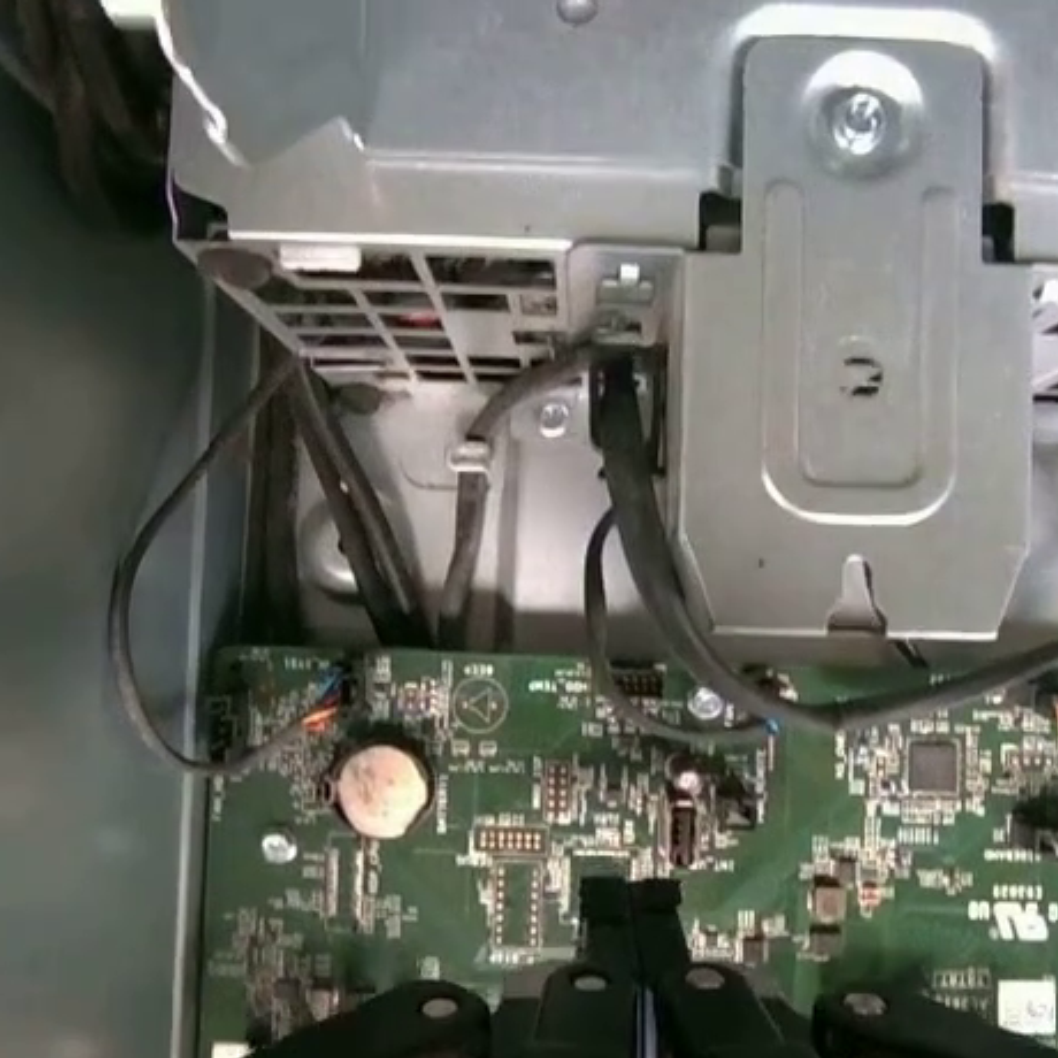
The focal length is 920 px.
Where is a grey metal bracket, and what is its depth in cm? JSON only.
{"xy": [856, 373], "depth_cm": 12.5}
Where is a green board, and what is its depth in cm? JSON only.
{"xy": [877, 852], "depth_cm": 20.4}
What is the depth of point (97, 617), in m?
0.159
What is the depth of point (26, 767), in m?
0.140
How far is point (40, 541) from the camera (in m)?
0.141
